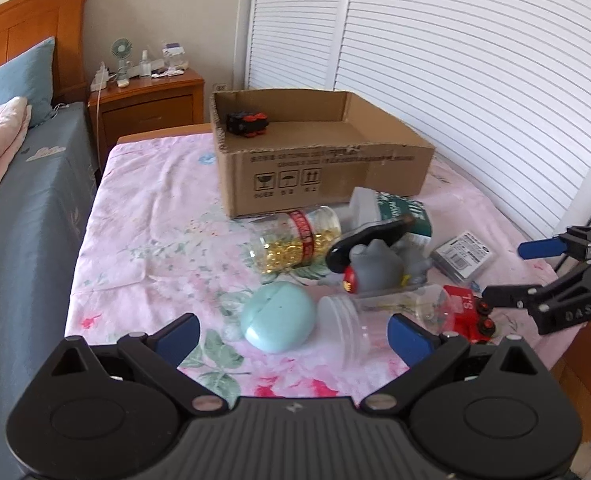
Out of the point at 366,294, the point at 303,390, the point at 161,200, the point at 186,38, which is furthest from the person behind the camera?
the point at 186,38

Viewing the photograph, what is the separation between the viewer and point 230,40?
1.261m

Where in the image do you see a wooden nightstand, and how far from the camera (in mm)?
(147, 99), 927 mm

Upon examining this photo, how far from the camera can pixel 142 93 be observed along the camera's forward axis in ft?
2.943

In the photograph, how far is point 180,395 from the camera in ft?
0.199

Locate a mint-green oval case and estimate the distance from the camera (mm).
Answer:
[278, 315], 197 mm

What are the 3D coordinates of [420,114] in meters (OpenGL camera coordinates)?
(0.298, 0.302, -0.615)

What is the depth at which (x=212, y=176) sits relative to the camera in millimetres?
357

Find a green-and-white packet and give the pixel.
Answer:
(398, 210)

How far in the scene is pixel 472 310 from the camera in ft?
0.662

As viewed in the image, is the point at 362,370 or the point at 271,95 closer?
the point at 362,370

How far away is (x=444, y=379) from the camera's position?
0.232 ft

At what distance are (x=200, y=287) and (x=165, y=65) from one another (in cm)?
128.4

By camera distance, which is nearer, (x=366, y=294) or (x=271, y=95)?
(x=366, y=294)

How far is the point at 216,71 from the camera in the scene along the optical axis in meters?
1.344

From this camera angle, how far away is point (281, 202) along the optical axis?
0.990ft

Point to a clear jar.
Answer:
[373,317]

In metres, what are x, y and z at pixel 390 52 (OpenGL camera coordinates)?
(0.242, 0.480, -0.614)

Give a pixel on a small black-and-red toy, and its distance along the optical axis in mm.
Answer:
[247, 123], 402 mm

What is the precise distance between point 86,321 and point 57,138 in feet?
2.568

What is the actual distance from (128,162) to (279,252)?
0.292m

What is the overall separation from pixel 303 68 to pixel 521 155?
82.6cm

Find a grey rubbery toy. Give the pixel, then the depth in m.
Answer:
[377,267], 0.210 m
